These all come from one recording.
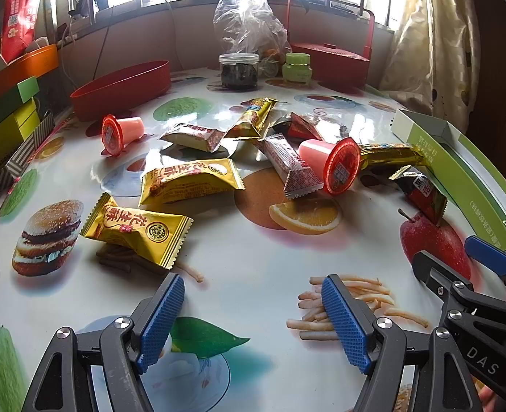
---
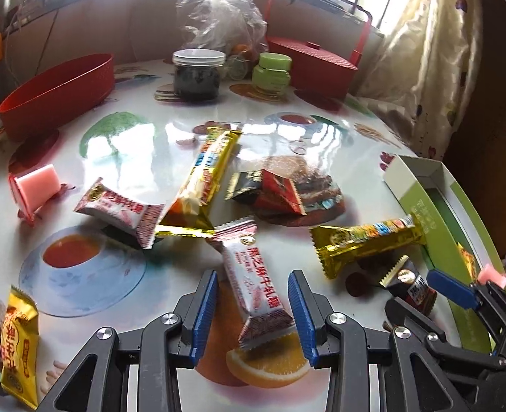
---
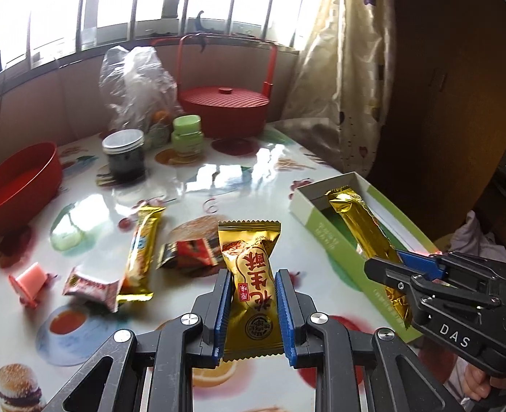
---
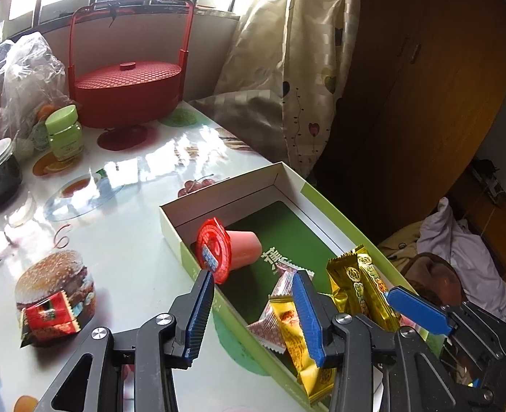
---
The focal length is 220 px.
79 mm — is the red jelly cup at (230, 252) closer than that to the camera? no
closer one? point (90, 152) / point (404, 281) point (404, 281)
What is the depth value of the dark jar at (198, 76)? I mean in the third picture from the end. 255 mm
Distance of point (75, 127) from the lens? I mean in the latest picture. 218 mm
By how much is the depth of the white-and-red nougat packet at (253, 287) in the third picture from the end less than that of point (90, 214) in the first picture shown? 44 mm
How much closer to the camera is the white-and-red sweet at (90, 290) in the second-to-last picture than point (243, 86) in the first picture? 197 mm
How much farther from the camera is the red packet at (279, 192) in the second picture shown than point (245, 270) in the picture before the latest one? 53 mm
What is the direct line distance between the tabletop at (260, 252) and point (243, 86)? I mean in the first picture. 330 mm
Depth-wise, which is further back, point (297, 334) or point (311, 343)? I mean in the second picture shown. point (297, 334)
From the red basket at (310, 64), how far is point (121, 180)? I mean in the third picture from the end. 363 mm
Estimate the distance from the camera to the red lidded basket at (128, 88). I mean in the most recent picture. 265 mm
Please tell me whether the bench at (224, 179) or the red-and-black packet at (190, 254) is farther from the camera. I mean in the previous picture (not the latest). the bench
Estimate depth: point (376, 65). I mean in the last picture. 583 mm
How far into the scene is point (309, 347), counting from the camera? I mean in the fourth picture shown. 74 mm
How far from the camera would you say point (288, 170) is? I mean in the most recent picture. 246 mm
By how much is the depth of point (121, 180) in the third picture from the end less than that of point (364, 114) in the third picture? 488 mm
